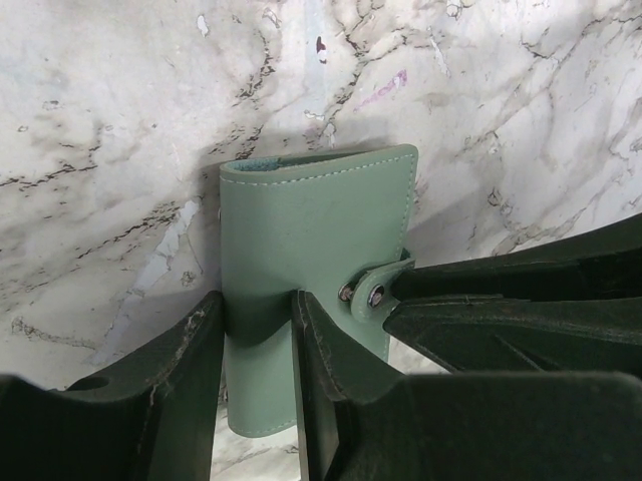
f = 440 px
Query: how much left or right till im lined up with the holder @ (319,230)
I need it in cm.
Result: Right 2 cm.
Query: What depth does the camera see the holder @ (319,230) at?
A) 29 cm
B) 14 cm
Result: B)
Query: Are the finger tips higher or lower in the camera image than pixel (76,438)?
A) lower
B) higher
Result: B)
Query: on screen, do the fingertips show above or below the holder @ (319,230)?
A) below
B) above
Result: A)
